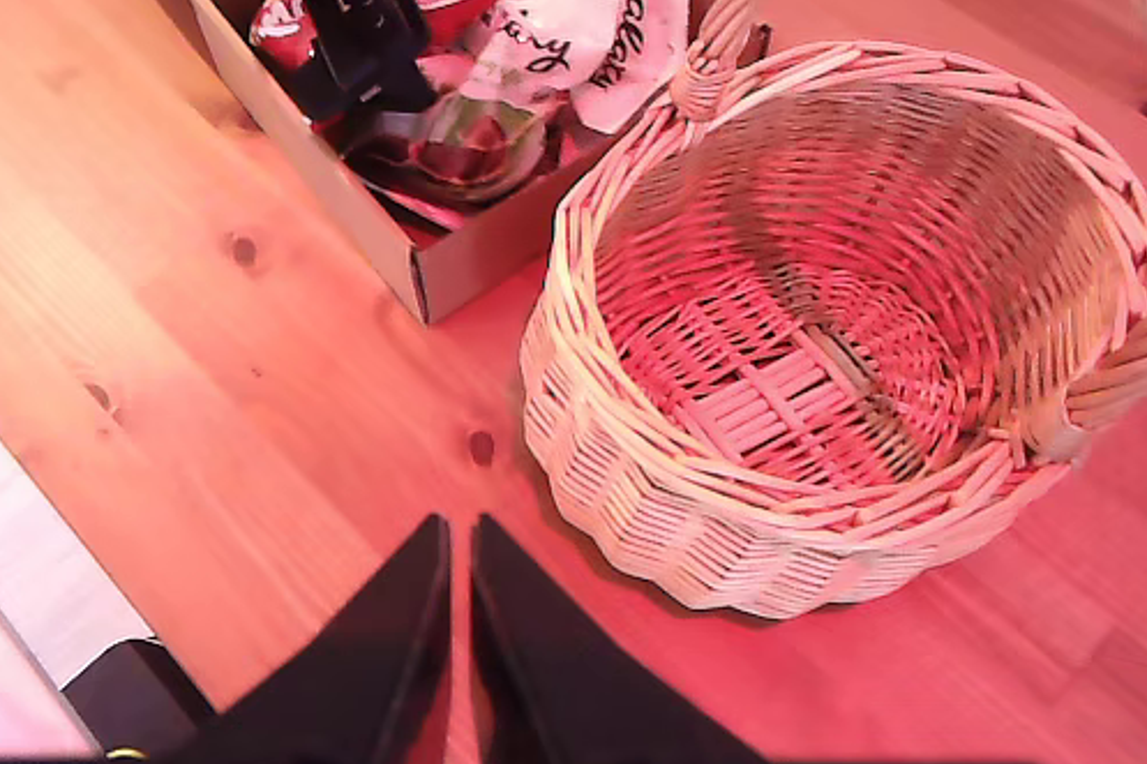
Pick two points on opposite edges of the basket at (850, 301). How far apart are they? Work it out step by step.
Physical size: about 17.3 cm
Edges: (670, 87), (1122, 407)
Size in pixels = sqrt((1122 - 670)^2 + (407 - 87)^2) = 554 px
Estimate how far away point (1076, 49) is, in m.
0.54
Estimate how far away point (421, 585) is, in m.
0.11
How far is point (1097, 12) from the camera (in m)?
0.55
